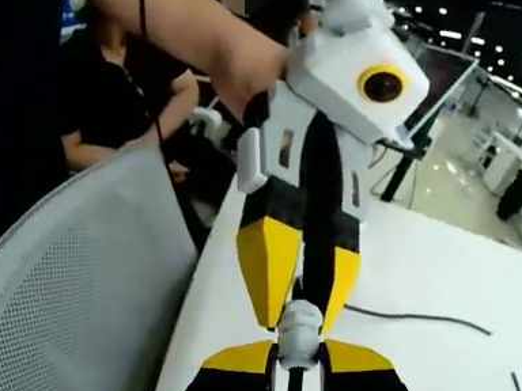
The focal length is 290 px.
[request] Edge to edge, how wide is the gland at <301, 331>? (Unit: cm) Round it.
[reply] 2
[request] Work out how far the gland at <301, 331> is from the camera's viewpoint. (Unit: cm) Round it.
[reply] 11
